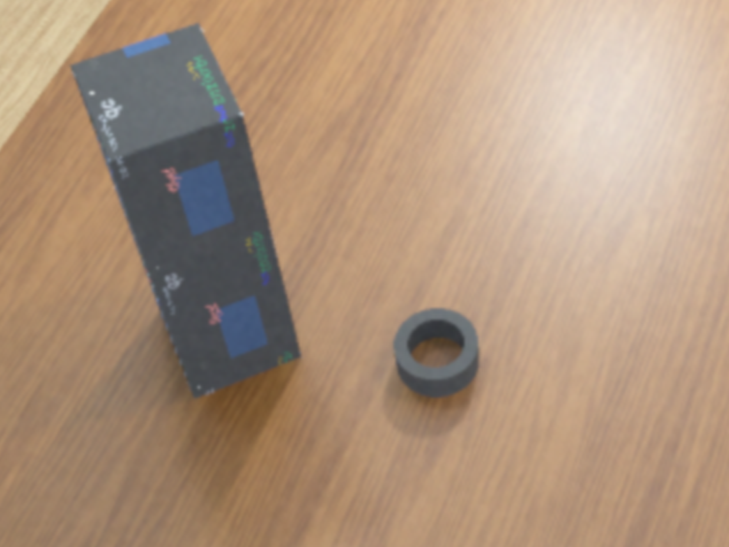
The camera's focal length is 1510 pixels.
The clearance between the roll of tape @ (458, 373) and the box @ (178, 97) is 2.1 inches.
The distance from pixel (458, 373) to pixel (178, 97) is 8.9 inches.
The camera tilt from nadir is 36 degrees.
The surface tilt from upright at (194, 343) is 0 degrees.
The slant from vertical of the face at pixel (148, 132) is 89 degrees.
